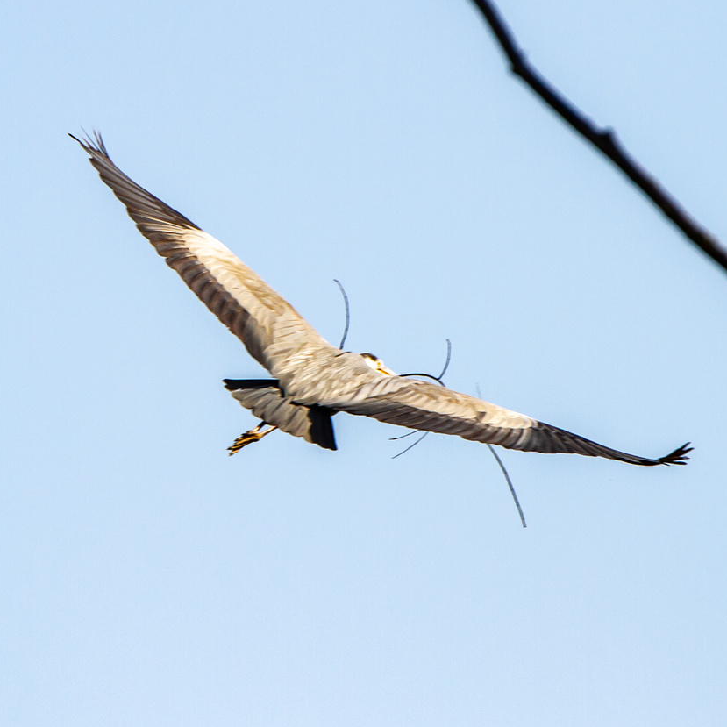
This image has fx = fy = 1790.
**Distance of the bird in flight at (314, 356) from camera < 30 ft?**
yes

